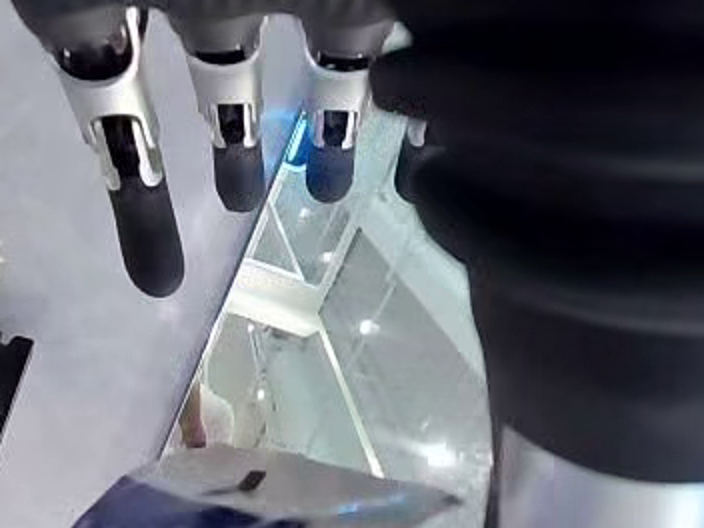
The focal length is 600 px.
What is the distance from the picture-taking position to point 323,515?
0.354 feet

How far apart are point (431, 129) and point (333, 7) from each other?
0.027 meters

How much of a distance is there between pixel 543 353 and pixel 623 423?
0.010 meters

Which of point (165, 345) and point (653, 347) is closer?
point (653, 347)

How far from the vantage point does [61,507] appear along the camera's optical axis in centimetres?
59.1

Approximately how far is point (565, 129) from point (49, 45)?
87 mm

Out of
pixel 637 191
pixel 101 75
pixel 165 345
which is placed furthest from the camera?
pixel 165 345

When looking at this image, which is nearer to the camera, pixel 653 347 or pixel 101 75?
pixel 653 347

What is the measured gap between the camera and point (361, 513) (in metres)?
0.112

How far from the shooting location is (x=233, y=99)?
15.3 centimetres

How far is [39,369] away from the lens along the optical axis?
537 mm

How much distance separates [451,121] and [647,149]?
0.056 feet

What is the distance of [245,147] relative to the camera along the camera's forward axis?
0.170m

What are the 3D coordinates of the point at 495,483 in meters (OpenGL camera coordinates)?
(0.020, -0.032, -0.088)

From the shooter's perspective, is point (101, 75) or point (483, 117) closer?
point (483, 117)

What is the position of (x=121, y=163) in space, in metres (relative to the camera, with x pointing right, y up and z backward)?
(-0.052, 0.023, -0.134)

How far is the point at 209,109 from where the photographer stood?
15.9 centimetres

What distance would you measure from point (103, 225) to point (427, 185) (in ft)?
1.631

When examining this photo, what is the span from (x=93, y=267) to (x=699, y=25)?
0.536 m

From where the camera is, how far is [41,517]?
0.590m

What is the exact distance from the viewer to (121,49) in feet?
0.344

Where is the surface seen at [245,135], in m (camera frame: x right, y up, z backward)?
(-0.030, 0.035, -0.166)

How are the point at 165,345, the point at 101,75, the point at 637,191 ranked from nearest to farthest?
the point at 637,191 → the point at 101,75 → the point at 165,345
